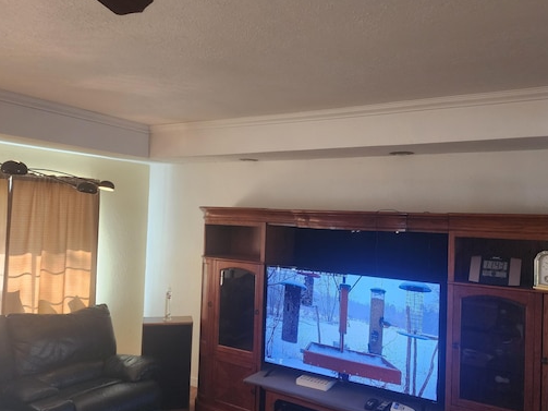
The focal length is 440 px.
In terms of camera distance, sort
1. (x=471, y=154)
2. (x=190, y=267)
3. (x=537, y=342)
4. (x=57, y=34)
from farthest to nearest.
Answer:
(x=190, y=267), (x=471, y=154), (x=537, y=342), (x=57, y=34)

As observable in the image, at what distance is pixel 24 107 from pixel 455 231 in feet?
10.4

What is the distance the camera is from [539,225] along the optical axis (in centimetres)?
265

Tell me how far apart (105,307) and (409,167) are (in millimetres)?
2903

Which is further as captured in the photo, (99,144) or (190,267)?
(190,267)

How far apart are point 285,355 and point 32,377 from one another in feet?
6.25

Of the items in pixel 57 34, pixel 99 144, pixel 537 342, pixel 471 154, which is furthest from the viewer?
pixel 99 144

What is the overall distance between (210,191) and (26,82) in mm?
2043

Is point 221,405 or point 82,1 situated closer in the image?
point 82,1

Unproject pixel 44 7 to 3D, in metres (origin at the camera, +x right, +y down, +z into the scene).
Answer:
(-0.90, -0.78, 1.76)

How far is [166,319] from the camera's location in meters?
4.02

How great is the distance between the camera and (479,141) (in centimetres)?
277

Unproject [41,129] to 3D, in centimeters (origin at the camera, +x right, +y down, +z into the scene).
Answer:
(-176, -58, 339)

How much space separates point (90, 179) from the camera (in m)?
4.28

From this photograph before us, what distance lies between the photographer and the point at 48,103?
3373 millimetres

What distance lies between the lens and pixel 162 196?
4.90m

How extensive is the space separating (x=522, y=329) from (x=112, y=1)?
284 centimetres

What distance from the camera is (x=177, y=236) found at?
4.77m

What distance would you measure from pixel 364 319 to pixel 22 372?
8.34 feet

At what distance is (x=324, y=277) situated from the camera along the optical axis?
11.2ft

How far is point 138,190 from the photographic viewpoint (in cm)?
484

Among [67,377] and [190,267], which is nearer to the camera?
[67,377]

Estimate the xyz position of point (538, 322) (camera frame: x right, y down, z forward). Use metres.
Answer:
(1.60, 0.71, 2.66)
